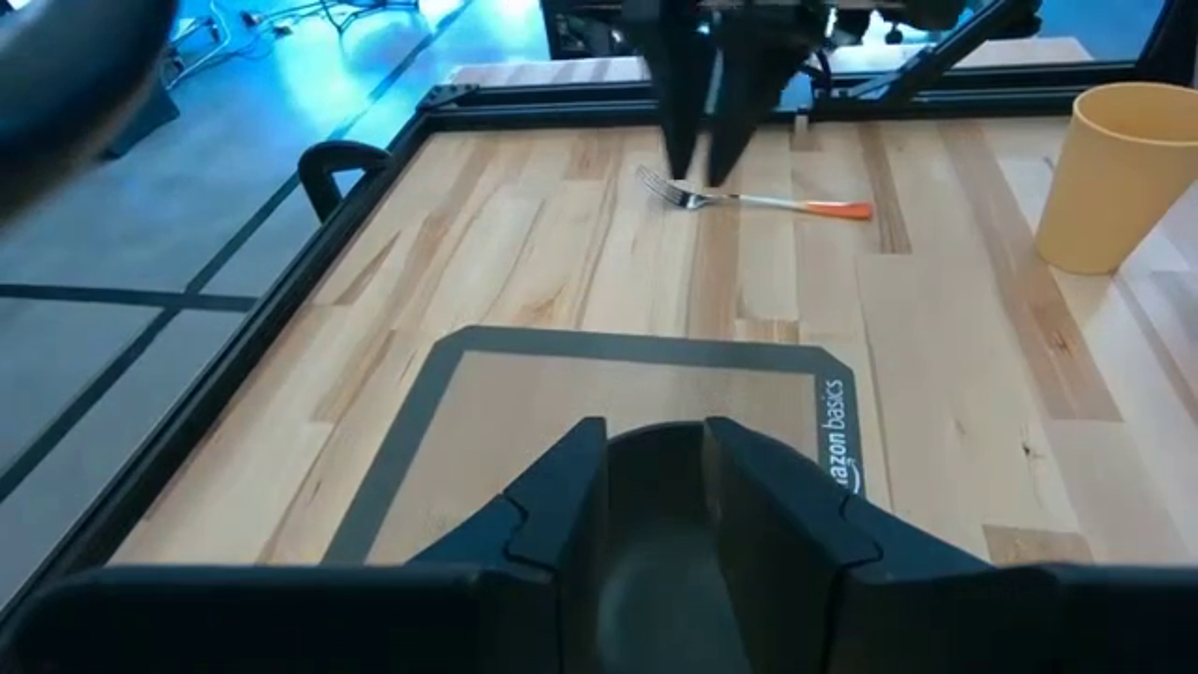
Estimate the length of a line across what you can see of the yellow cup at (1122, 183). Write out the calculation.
True size ≈ 12.2 cm
Opposite edges: (1098, 271), (1152, 82)
Apparent size = sqrt((1152 - 1098)^2 + (271 - 82)^2) = 197 px
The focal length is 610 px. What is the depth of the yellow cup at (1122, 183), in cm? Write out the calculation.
Distance = focal length * true size / apparent size = 610 * 12.2 / 197 = 37.8 cm
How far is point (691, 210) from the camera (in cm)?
53.6
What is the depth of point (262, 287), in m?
1.985
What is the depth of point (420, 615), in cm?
3.5
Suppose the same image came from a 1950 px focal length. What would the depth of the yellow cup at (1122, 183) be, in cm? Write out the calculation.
Distance = focal length * true size / apparent size = 1950 * 12.2 / 197 = 120.8 cm
